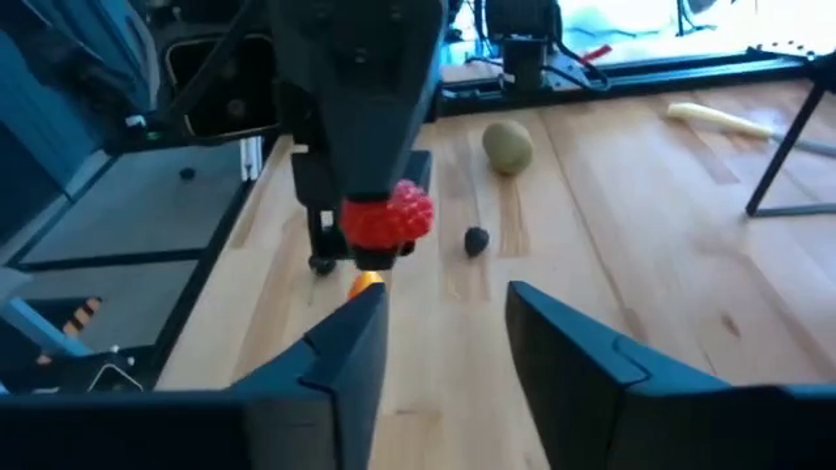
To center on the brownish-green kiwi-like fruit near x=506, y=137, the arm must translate right.
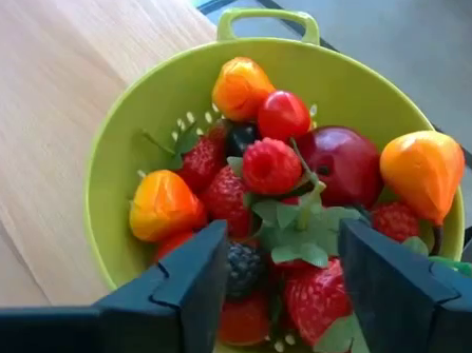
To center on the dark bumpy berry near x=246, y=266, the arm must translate left.
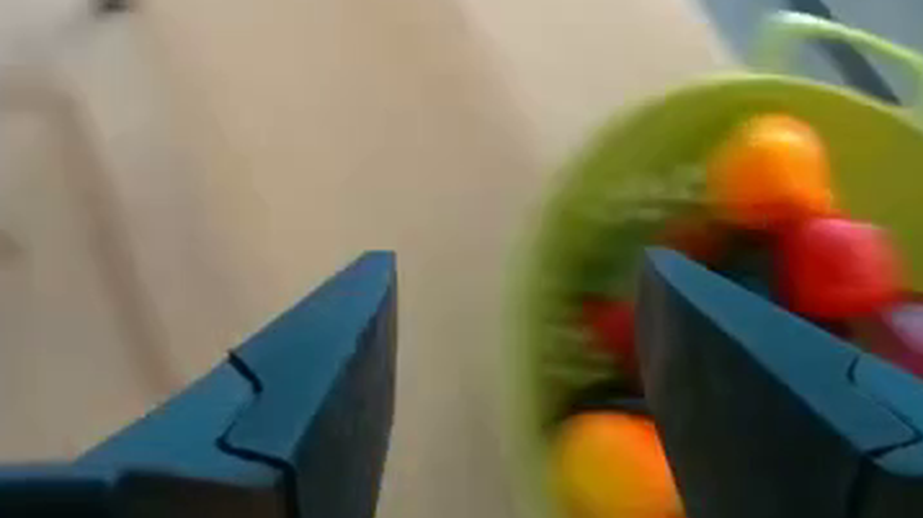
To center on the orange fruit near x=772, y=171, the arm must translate right.
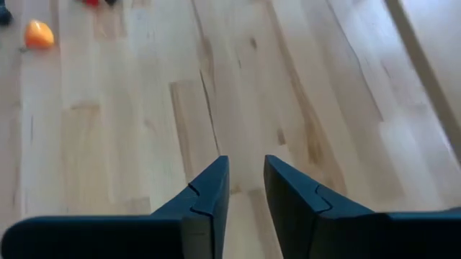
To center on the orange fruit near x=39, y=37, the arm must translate left.
